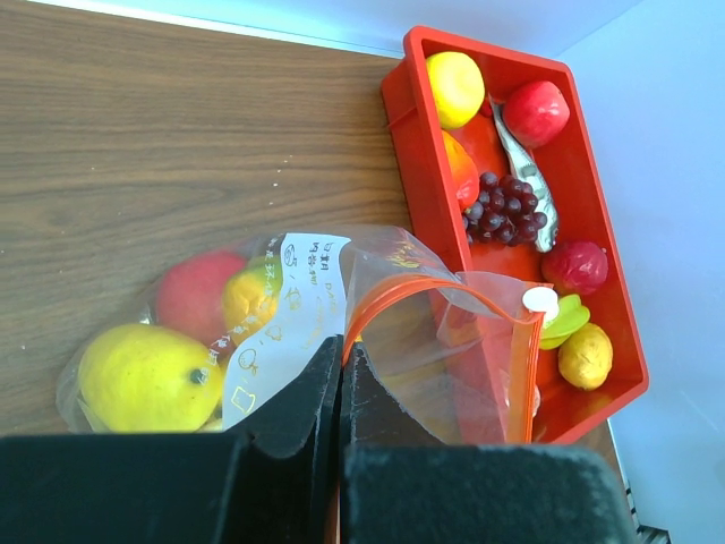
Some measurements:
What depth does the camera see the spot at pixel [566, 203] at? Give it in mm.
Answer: The range from the camera to the spot at pixel [566, 203] is 588 mm.
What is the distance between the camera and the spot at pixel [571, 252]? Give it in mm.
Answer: Measured from the camera, the spot at pixel [571, 252] is 538 mm away.
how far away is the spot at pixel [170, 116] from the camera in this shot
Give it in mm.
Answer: The image puts the spot at pixel [170, 116] at a depth of 350 mm.
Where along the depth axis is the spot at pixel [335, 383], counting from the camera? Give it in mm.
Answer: The distance from the camera to the spot at pixel [335, 383] is 106 mm.
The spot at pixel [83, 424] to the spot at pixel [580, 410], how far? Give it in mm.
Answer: From the spot at pixel [83, 424] to the spot at pixel [580, 410] it is 473 mm.
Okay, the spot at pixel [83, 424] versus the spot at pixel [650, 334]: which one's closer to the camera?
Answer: Between the spot at pixel [650, 334] and the spot at pixel [83, 424], the nearer to the camera turns out to be the spot at pixel [83, 424].
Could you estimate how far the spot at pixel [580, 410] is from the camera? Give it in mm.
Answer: The camera is separated from the spot at pixel [580, 410] by 491 mm.
